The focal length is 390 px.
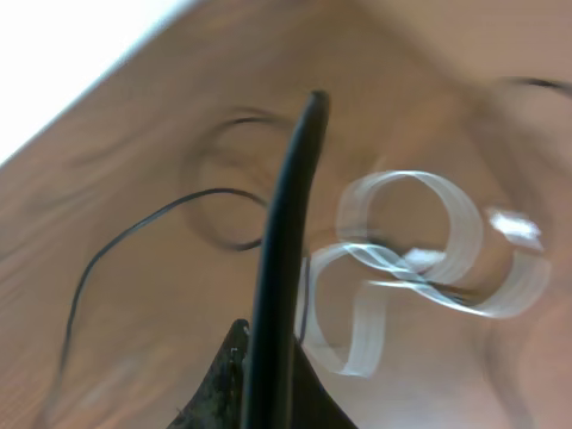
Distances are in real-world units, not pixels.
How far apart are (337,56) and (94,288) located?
0.389 metres

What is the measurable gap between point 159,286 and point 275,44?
0.317 metres

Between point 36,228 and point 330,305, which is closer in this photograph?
point 330,305

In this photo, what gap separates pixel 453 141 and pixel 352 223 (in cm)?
14.0

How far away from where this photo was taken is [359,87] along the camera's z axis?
0.448 m

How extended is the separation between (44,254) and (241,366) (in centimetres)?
46.1

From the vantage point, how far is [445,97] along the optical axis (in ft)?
1.441

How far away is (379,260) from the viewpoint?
41.0cm

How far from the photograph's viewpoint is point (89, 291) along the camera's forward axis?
42.3 cm

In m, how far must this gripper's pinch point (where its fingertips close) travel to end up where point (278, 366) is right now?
0.028

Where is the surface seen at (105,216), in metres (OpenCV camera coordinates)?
(-0.214, 0.002, 0.439)

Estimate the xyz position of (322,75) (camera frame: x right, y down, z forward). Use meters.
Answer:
(0.041, -0.161, 0.454)

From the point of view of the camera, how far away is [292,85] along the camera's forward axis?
45.4 centimetres

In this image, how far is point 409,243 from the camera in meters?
0.411

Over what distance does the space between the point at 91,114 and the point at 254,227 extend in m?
0.257

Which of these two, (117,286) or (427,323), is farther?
(117,286)

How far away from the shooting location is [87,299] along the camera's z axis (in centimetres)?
42.1

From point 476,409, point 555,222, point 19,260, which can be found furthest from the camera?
point 19,260

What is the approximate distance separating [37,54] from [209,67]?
19.3 cm

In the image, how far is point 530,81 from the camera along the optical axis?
0.368 m

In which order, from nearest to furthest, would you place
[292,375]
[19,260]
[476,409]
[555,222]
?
[292,375] < [476,409] < [555,222] < [19,260]

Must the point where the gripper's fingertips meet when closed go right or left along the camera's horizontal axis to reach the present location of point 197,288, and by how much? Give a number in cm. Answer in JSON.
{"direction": "left", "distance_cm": 8.8}

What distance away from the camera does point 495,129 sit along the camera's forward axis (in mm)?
429

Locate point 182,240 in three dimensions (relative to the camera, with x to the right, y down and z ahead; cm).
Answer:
(-11.7, 2.9, 42.7)

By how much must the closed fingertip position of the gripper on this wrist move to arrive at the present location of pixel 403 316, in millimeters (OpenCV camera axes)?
(125, 67, 304)

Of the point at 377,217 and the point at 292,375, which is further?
the point at 377,217

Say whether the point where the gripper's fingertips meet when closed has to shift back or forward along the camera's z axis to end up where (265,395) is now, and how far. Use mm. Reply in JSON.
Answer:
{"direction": "back", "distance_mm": 32}
